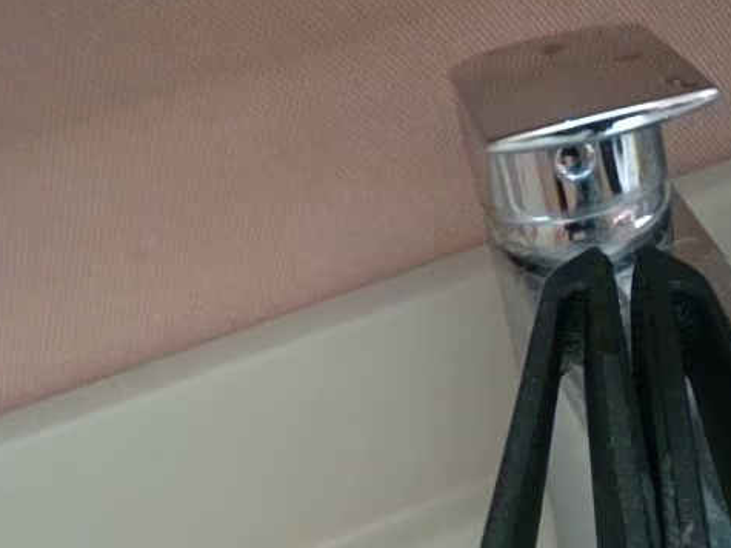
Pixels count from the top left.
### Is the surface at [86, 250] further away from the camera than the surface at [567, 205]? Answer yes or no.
Yes

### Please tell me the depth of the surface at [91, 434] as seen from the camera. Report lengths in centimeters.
29.3 centimeters

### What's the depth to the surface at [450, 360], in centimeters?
30.1 centimeters

